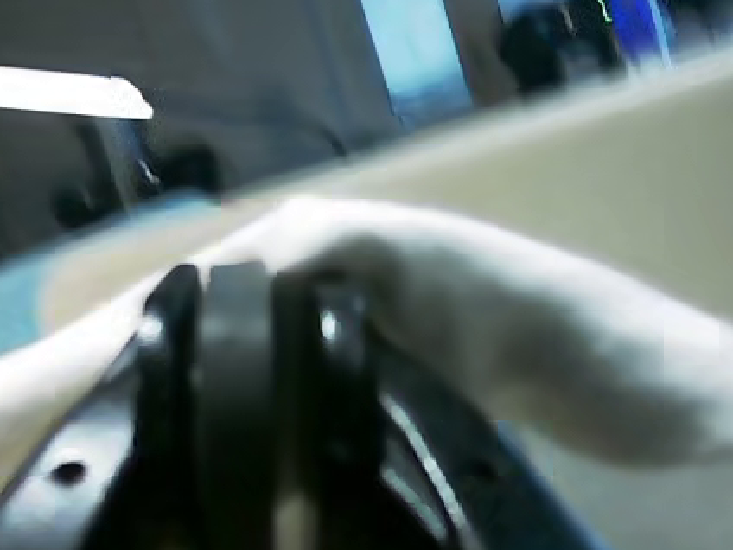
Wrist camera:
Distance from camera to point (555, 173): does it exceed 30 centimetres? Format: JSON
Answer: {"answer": true}
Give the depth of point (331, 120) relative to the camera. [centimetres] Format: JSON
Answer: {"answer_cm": 271.7}
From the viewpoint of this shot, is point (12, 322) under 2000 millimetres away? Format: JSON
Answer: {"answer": true}
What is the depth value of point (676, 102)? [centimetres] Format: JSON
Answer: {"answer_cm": 45.6}
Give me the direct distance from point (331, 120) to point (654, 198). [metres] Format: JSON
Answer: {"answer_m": 2.294}
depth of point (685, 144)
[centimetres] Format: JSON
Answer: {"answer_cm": 46.0}
